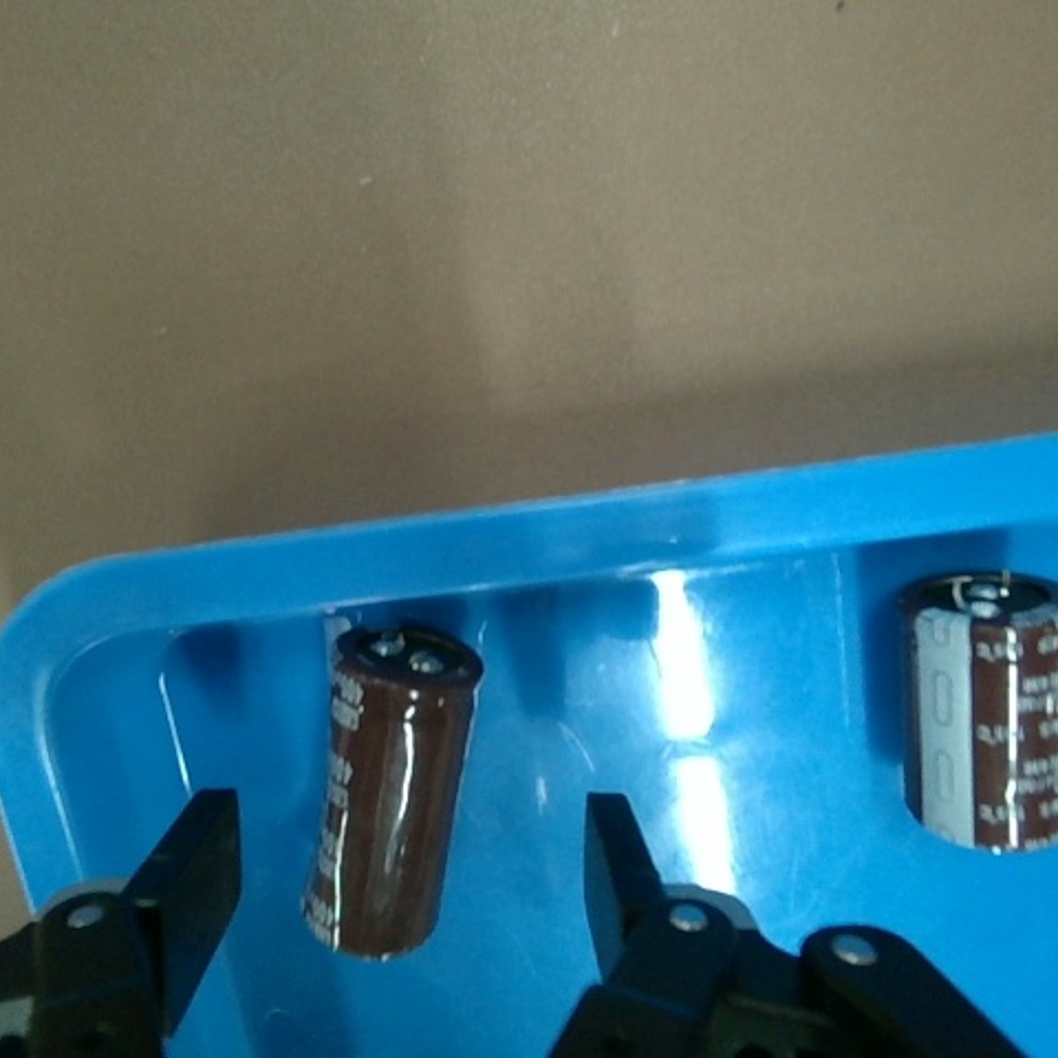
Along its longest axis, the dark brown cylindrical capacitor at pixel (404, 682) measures 6 cm.
